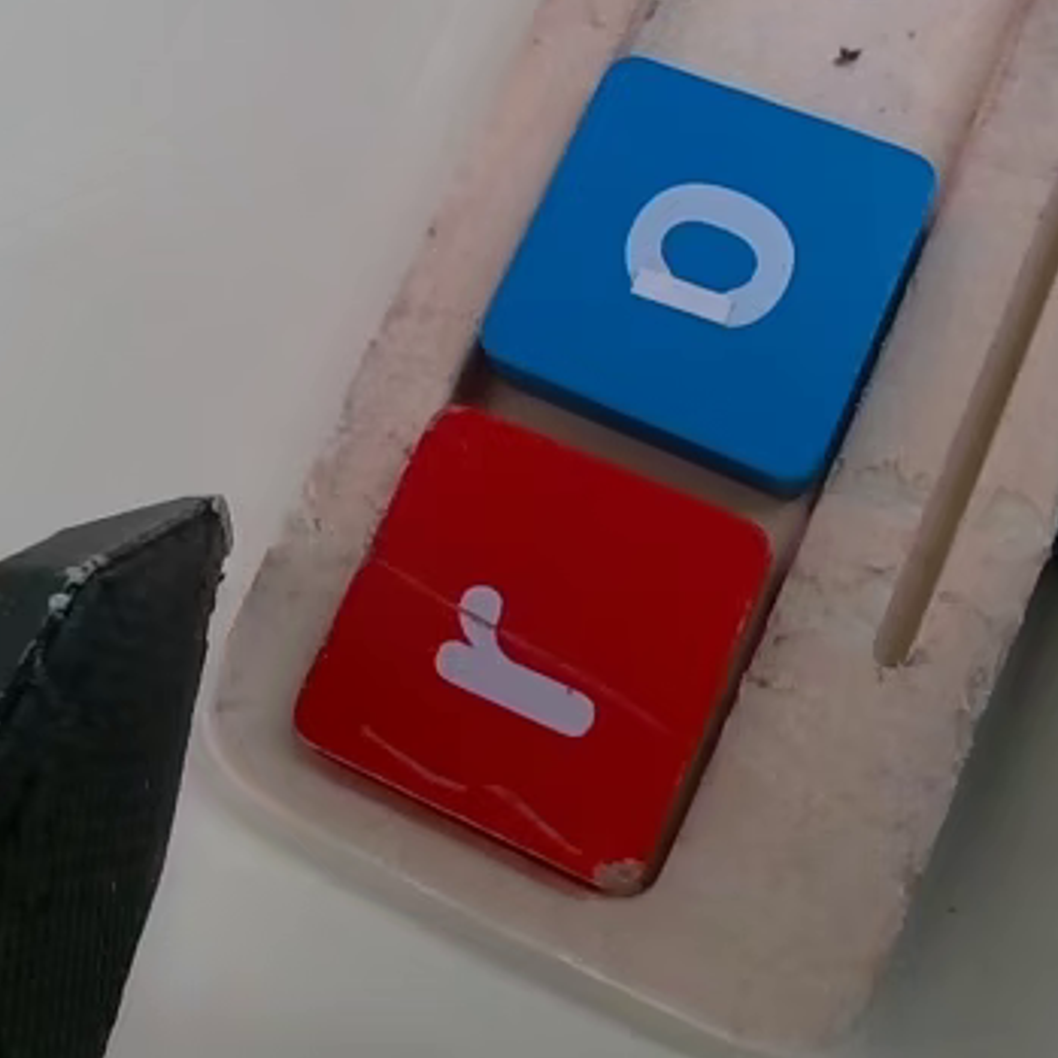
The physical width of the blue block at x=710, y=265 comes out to 30 mm.
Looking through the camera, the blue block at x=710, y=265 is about 99 mm away.
